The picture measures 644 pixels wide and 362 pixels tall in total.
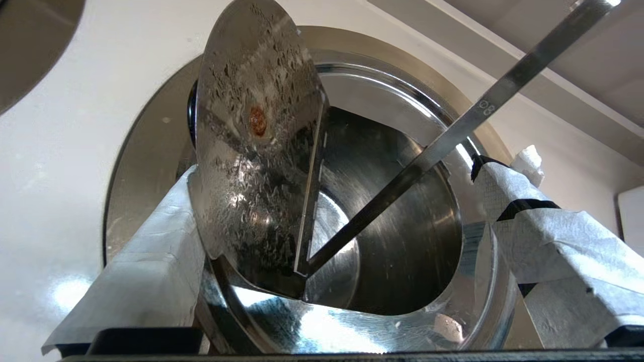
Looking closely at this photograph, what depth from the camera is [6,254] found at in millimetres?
142

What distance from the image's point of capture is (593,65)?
0.315m

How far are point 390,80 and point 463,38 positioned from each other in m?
0.100

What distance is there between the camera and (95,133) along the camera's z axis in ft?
0.568

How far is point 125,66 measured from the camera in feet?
0.630

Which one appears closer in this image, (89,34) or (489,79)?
(89,34)

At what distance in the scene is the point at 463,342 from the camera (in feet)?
0.687

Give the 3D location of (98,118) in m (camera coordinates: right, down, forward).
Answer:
(-0.124, -0.035, 0.176)

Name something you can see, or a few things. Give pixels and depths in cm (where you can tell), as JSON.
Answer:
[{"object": "straight ladle handle", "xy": [453, 131]}, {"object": "countertop well", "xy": [146, 151], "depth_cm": 17.4}, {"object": "stainless lid", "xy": [251, 151]}]

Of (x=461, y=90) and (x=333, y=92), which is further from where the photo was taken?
(x=461, y=90)

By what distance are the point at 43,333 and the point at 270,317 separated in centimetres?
9.8

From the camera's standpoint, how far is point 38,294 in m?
0.142

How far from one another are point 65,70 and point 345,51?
0.585 feet

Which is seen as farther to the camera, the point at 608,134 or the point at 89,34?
the point at 608,134

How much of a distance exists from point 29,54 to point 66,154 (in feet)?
0.203

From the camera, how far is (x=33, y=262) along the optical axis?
145mm

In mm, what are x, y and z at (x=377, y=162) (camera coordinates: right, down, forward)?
(38, -14, 236)

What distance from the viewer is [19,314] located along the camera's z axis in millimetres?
137
